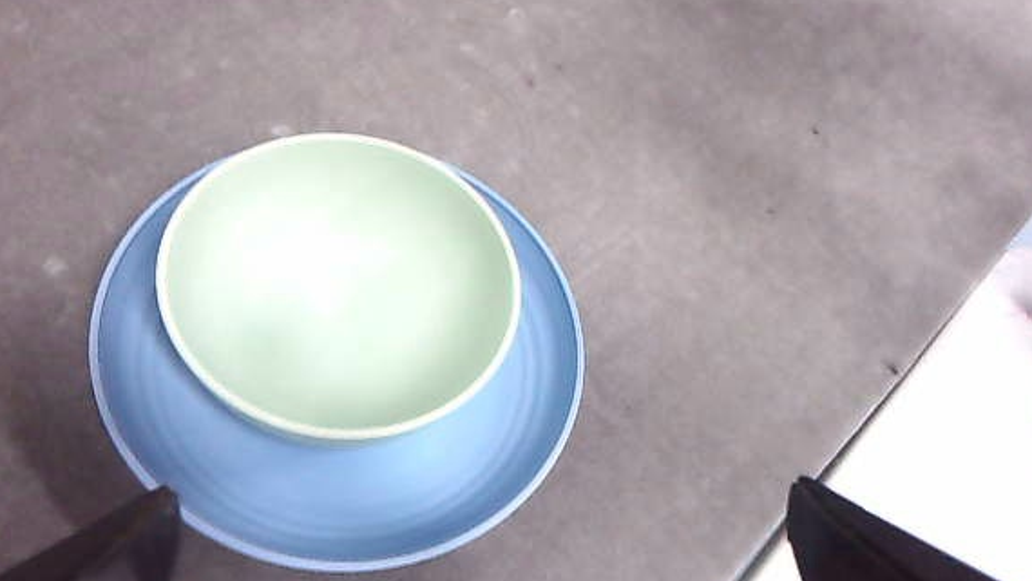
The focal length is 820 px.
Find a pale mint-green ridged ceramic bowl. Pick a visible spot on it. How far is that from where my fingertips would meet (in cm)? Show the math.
Where the fingertips would meet: at (494, 506), depth ≈ 12.3 cm
Pale mint-green ridged ceramic bowl: at (339, 290), depth ≈ 37.5 cm
Forward = object depth - fingertip depth = 37.5 - 12.3 = 25.2 cm
Right of the fingertips ≈ -6.9 cm
Down from the fingertips ≈ -3.8 cm
Distance = sqrt(forward^2 + right^2 + down^2) = sqrt(25.2^2 + (-6.9)^2 + (-3.8)^2) = 26.4 cm
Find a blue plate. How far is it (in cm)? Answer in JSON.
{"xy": [391, 502], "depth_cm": 33.0}
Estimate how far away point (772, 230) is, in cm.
45.9
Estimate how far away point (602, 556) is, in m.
0.344
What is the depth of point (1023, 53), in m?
0.609
